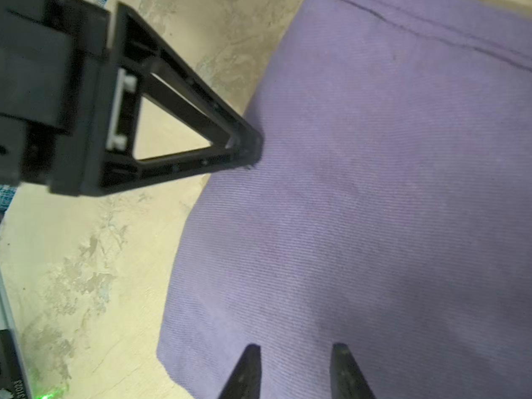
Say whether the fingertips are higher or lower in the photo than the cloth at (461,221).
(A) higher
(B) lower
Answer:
B
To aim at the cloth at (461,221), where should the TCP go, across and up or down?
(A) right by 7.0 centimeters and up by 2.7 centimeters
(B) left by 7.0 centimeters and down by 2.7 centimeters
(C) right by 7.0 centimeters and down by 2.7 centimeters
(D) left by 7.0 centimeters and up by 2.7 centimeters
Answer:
A
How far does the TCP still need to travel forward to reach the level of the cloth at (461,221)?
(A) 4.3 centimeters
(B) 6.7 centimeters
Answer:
A
